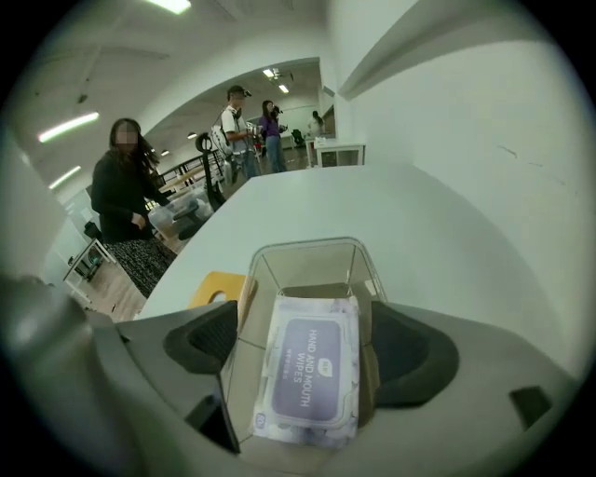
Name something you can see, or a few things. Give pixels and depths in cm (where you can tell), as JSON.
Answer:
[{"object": "clear container", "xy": [311, 245]}, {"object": "packet", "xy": [307, 373]}, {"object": "yellow lid", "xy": [217, 286], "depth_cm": 25.1}]

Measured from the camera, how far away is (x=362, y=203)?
0.410m

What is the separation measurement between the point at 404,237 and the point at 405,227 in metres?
0.038

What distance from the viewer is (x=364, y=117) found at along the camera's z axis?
120.5 centimetres

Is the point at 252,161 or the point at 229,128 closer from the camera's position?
the point at 229,128

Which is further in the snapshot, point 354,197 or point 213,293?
point 354,197

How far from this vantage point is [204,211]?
3.763ft

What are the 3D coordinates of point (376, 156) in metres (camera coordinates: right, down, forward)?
(0.763, -0.766, 1.166)

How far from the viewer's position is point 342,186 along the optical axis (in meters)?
0.524

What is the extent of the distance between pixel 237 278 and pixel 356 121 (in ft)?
7.285

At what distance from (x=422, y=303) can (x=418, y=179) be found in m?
0.604

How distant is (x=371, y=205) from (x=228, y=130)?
1725 millimetres

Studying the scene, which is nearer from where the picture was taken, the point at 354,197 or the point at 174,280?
the point at 174,280

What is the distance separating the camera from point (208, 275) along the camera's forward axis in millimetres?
276

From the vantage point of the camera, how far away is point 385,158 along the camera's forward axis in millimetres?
1002

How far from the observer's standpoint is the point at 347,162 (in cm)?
224.1

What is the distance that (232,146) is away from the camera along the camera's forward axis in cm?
148.2

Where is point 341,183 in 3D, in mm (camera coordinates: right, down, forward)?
(178, -218, 554)
